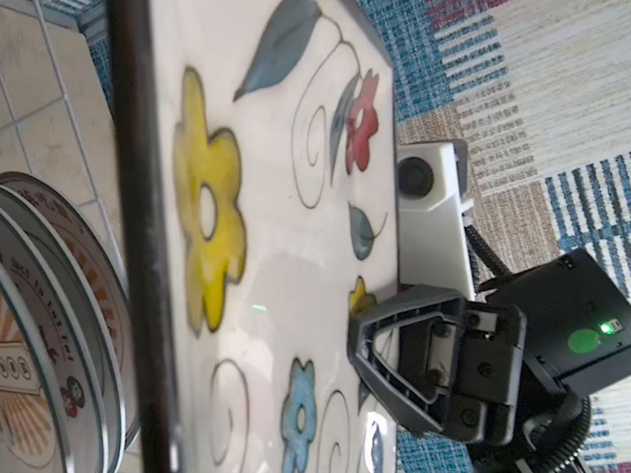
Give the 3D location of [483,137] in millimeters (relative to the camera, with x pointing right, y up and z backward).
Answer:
(197, 115, -725)

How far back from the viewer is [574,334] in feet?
1.105

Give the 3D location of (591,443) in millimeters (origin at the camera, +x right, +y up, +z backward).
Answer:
(341, -256, -781)

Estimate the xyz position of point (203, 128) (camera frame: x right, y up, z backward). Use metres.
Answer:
(-0.021, 0.019, -0.094)

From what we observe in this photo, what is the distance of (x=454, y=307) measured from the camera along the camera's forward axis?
0.931 ft

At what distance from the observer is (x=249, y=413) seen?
11.9 centimetres

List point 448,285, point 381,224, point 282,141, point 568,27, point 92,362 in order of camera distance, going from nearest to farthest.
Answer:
point 282,141 → point 92,362 → point 381,224 → point 448,285 → point 568,27

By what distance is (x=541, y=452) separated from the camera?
1.160 feet

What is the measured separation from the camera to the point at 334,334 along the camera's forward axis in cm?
19.6

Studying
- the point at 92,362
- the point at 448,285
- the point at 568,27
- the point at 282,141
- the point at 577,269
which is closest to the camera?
the point at 282,141

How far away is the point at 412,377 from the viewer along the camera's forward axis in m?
0.271

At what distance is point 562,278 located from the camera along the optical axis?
345mm

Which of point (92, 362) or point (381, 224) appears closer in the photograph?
point (92, 362)

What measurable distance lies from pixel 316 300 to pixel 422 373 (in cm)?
12.0

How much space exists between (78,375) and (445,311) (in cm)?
18.6

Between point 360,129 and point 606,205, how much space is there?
59.6 centimetres

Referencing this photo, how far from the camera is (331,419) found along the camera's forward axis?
7.39 inches

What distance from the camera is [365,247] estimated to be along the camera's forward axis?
233 mm

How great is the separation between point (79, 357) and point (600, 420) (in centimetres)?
74.5

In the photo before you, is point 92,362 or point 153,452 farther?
point 92,362

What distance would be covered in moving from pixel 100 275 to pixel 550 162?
61.4 cm

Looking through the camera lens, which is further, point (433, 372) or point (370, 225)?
point (433, 372)
